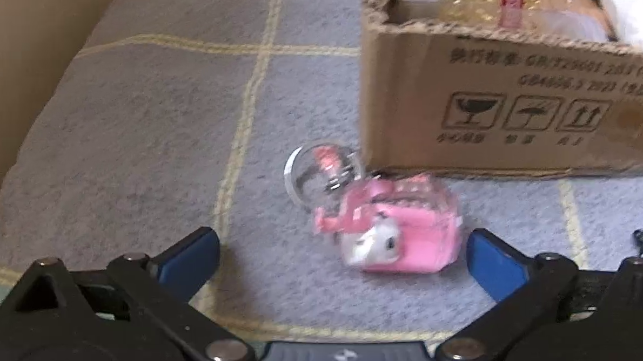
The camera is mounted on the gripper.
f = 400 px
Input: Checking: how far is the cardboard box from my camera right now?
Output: 5.2 in
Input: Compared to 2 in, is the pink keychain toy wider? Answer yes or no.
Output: No
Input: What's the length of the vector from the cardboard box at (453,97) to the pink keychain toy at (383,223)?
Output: 1.9 in
